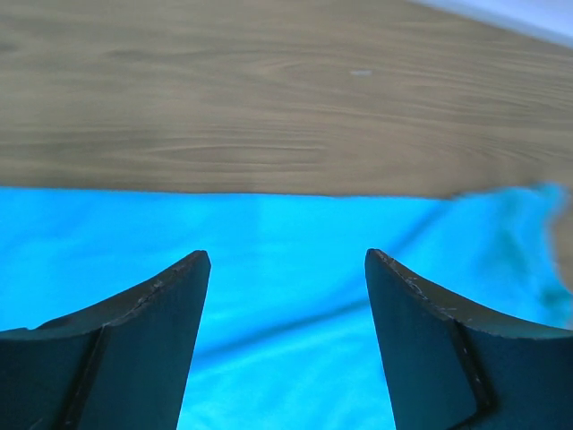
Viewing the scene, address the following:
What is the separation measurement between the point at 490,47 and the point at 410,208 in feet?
0.797

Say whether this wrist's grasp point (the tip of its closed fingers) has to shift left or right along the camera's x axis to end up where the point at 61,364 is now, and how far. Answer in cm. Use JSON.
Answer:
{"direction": "left", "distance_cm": 3.4}

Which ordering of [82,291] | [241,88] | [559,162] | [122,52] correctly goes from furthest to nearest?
[559,162]
[241,88]
[122,52]
[82,291]

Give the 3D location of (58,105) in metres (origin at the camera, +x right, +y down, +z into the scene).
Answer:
(-0.156, -0.073, 0.235)

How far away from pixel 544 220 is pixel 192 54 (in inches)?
17.62

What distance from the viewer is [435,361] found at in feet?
0.264

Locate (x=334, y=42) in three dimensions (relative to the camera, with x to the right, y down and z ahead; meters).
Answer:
(0.044, -0.161, 0.329)

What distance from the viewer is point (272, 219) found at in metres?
0.289

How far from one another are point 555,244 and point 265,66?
16.63 inches

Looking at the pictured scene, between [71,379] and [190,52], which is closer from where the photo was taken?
[71,379]

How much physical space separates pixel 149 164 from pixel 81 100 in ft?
0.202

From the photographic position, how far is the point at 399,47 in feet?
1.185

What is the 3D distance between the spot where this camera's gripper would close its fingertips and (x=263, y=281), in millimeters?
137

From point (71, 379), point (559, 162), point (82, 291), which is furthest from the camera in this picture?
point (559, 162)

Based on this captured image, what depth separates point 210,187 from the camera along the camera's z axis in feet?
0.890

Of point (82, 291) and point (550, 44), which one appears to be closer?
point (82, 291)

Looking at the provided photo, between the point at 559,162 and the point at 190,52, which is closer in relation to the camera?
the point at 190,52

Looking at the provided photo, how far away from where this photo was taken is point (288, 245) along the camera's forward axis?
29.2cm

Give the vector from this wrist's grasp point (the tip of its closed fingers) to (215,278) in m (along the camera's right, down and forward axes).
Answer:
(-0.054, 0.032, 0.116)

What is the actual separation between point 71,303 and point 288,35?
0.273 meters

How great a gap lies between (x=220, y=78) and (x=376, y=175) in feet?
0.544

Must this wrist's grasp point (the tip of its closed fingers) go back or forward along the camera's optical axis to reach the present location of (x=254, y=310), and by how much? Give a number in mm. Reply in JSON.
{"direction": "forward", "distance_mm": 126}

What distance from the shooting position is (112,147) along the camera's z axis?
0.246 m

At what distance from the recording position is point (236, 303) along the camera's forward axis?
0.887ft

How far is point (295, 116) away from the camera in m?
0.306

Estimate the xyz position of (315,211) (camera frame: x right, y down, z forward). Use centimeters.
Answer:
(2.4, -0.1, 30.5)

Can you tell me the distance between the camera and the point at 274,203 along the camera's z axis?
29.0 centimetres
